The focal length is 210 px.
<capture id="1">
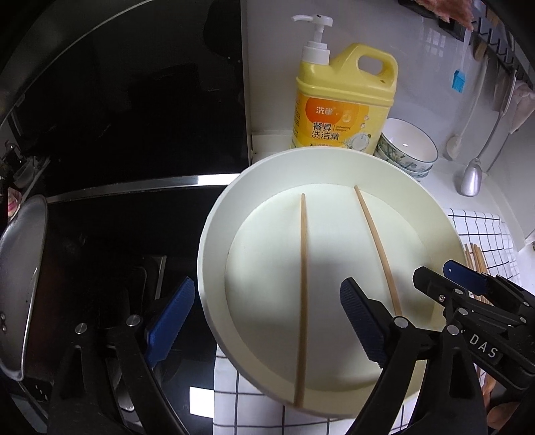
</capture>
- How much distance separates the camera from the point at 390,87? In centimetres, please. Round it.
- 19 centimeters
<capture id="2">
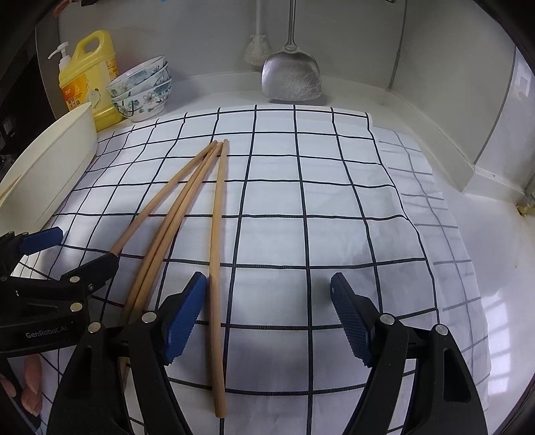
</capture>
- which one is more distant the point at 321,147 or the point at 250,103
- the point at 250,103
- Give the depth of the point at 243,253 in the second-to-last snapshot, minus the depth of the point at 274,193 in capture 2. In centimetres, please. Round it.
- 6 centimeters
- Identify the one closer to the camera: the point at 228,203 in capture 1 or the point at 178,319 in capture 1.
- the point at 178,319 in capture 1
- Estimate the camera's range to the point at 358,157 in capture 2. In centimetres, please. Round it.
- 20 centimeters
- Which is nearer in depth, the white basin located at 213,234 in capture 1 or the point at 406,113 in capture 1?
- the white basin located at 213,234 in capture 1
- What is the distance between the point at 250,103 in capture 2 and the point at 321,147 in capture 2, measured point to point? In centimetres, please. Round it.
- 17 centimeters
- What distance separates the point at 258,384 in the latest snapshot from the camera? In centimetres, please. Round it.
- 9 centimeters
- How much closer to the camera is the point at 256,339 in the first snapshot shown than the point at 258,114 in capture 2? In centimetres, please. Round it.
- 5 centimeters
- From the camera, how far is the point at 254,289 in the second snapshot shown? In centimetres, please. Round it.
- 12 centimeters
